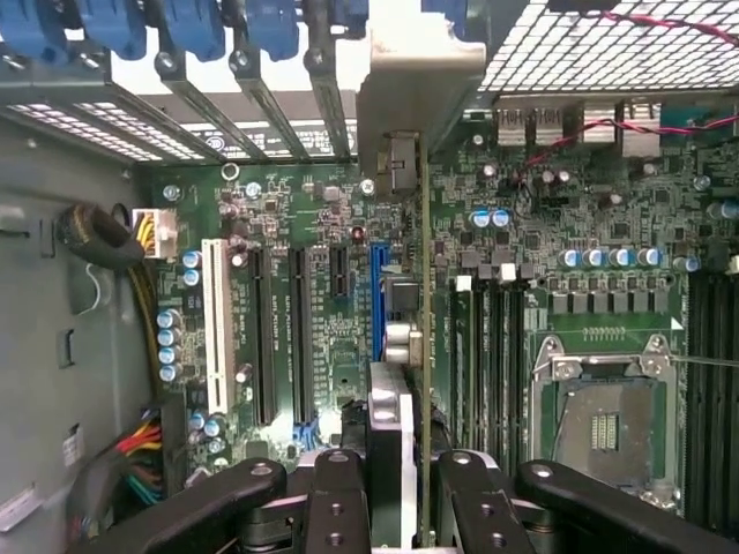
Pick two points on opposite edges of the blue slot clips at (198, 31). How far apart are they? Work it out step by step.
Actual span ≈ 1.3 cm
Opposite edges: (168, 31), (224, 31)
Span in pixels = 224 - 168 = 56 px
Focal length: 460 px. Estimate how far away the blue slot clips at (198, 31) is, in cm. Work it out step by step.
Depth = focal length * actual span / span in pixels = 460 * 1.3 / 56 = 10.7 cm
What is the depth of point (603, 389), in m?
0.23
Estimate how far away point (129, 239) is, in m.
0.20
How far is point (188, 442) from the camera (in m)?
0.23
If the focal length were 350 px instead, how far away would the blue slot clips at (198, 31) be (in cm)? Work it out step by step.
Depth = focal length * actual span / span in pixels = 350 * 1.3 / 56 = 8.1 cm
